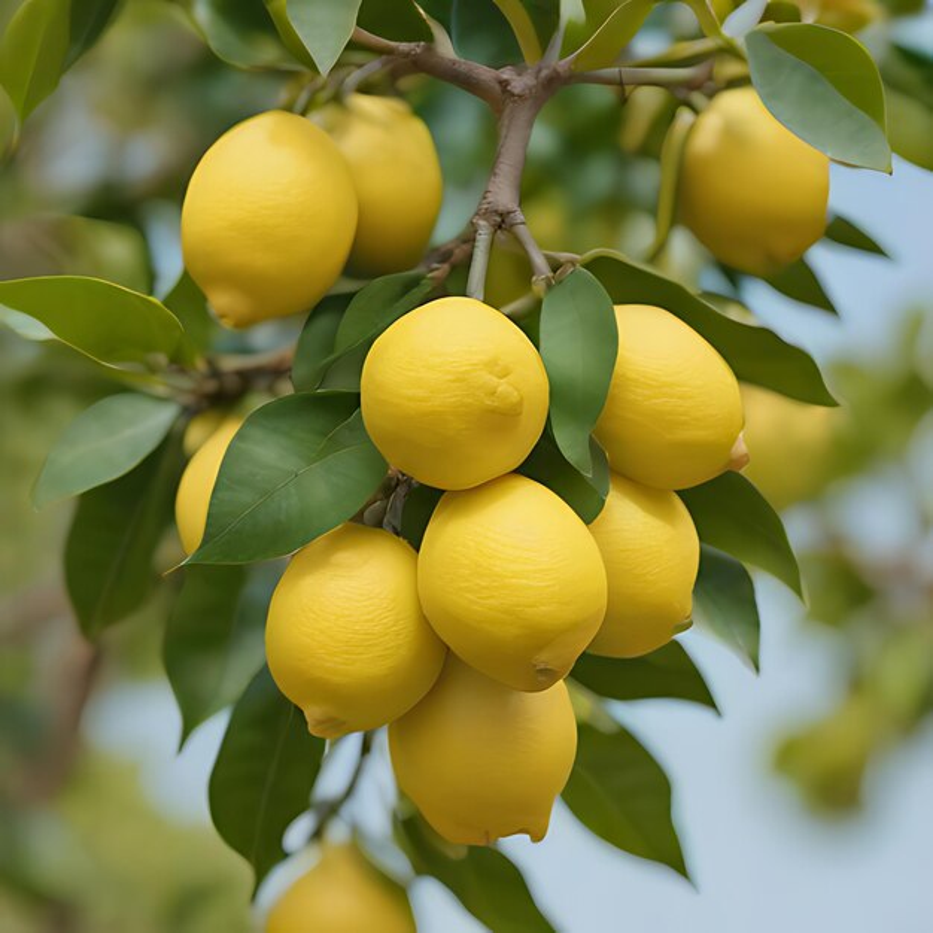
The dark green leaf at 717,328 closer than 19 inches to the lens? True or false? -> False
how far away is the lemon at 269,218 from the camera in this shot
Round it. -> 28 inches
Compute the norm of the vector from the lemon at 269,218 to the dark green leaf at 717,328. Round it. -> 6 inches
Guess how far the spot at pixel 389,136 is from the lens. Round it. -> 30 inches
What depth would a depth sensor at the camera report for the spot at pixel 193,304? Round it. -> 35 inches
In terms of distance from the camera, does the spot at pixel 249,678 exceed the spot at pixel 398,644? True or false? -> True
